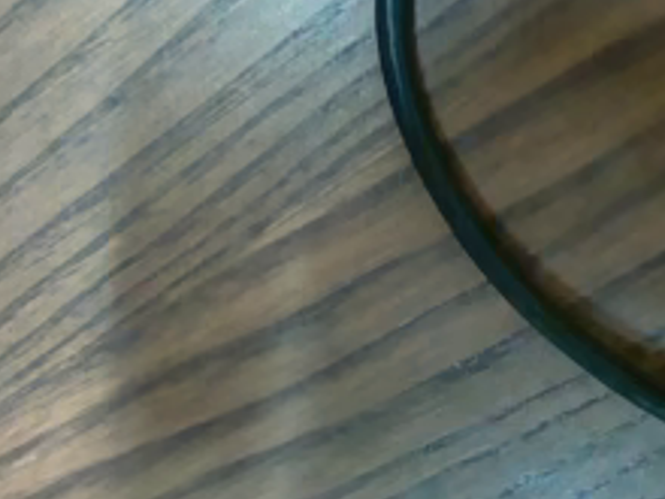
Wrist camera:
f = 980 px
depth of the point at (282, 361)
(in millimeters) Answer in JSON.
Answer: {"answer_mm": 147}
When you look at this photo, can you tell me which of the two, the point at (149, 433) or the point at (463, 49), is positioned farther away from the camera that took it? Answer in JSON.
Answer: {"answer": "point at (149, 433)"}
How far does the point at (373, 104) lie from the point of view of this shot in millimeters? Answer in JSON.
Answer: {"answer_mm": 132}
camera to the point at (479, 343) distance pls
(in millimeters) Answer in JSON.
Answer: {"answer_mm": 140}
